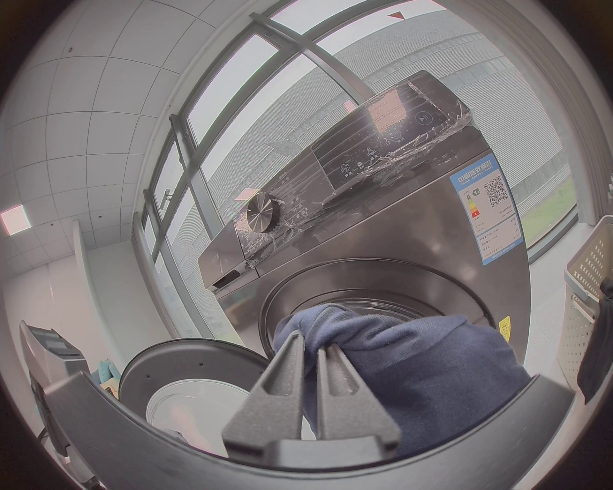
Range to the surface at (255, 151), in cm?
113.2
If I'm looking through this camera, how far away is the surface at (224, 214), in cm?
141.3
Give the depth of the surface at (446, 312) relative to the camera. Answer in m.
0.169
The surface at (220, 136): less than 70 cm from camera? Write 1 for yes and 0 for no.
0
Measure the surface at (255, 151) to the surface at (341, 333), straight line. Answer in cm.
136.4
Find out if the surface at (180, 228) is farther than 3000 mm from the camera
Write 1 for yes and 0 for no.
0
